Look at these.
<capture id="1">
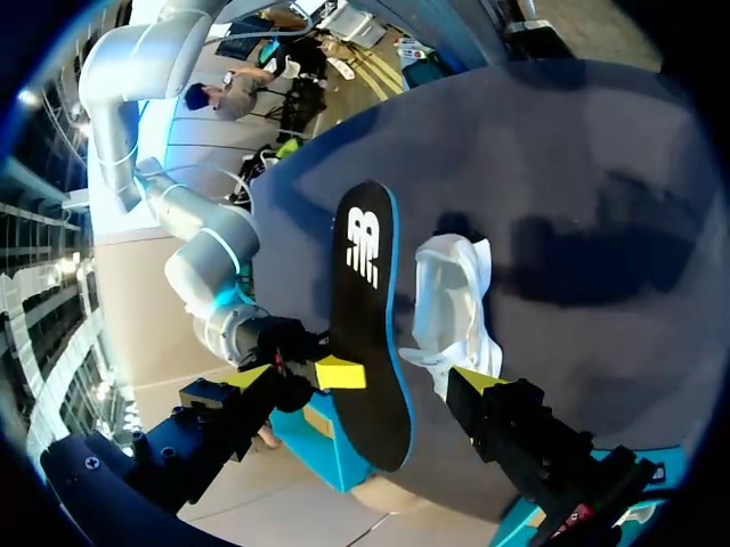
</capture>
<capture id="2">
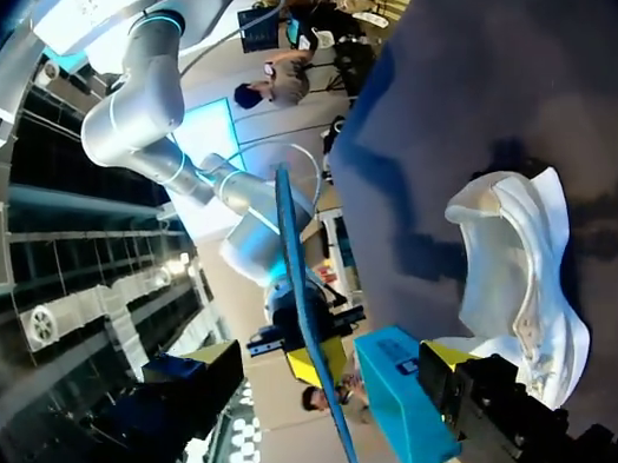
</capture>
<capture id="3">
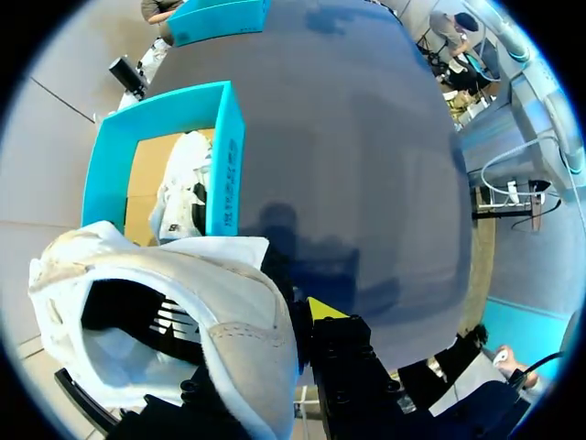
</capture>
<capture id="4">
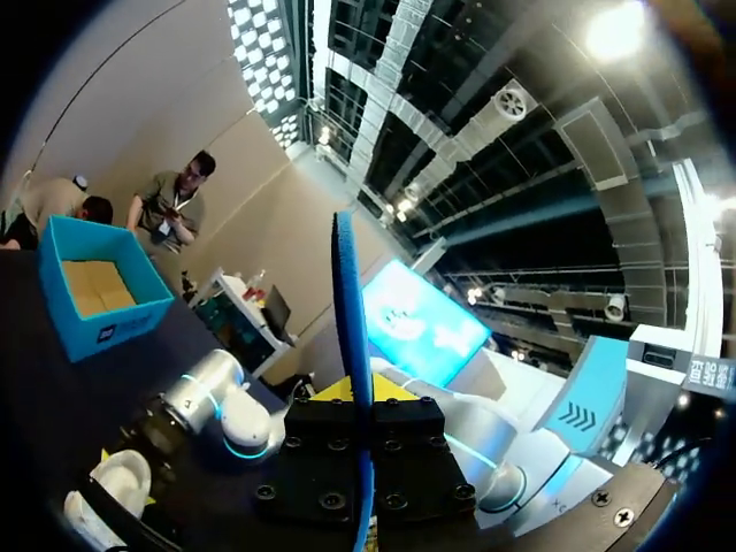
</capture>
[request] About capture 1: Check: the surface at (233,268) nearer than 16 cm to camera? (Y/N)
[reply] N.
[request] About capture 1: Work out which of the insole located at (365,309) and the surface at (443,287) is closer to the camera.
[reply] The insole located at (365,309).
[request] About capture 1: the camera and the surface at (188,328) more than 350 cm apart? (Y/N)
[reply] N.
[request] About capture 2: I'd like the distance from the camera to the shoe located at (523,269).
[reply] 17.8 cm.
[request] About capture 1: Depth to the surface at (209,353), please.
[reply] 209.9 cm.
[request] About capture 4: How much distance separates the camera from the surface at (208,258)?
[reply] 224.5 cm.
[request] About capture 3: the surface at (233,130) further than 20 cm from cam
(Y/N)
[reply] Y.
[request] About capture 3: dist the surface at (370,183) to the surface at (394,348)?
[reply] 40.8 cm.
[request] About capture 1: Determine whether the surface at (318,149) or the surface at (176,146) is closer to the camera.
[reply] The surface at (318,149).
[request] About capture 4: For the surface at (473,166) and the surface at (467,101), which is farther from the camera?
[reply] The surface at (473,166).
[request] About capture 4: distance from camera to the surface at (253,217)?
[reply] 232.2 cm.
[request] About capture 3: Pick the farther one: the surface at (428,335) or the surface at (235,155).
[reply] The surface at (428,335).
